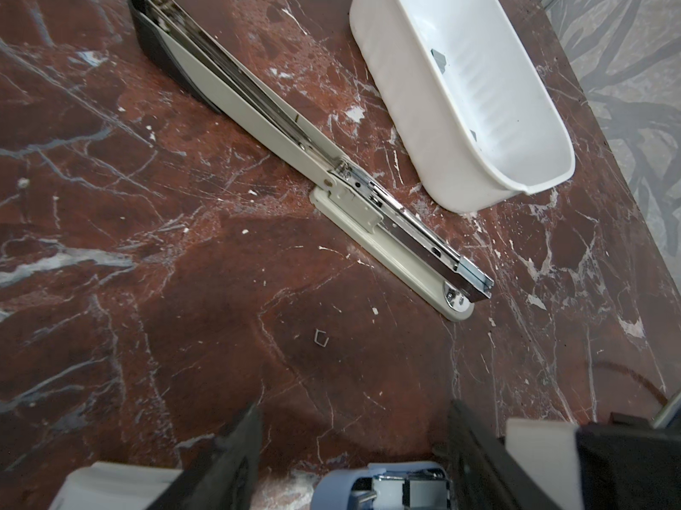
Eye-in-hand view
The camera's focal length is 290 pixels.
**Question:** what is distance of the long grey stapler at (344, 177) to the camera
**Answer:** About 18.8 cm from the camera.

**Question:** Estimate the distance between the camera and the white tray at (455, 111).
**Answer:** 19.2 cm from the camera.

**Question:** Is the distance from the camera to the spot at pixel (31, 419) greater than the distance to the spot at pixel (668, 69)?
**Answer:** no

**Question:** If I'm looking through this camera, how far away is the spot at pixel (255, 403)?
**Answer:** Roughly 15.2 cm from the viewpoint.

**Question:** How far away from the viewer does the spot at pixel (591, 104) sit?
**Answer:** The depth is 58.4 cm.

